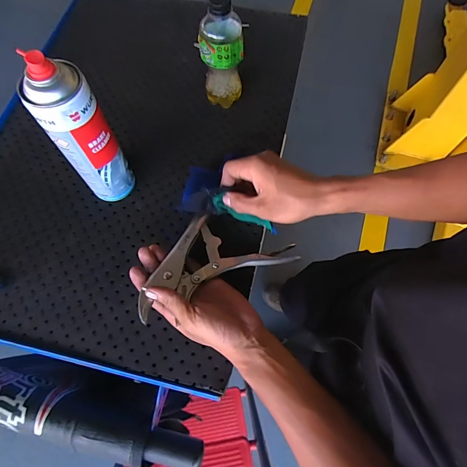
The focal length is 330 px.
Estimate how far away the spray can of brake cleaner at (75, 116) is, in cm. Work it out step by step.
Edges: (16, 50), (130, 193)
Physical size ≈ 22.6 cm
Apparent size = √((130 - 16)² + (193 - 50)²) = 183 px
Distance = focal length · physical size / apparent size = 330 · 22.6 / 183 = 40.8 cm
